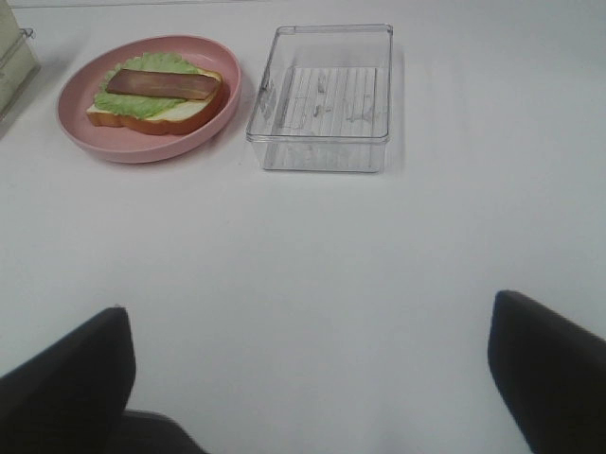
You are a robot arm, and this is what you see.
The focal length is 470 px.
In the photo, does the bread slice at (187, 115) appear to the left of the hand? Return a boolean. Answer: True
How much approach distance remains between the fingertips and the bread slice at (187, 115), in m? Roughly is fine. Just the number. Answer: 0.40
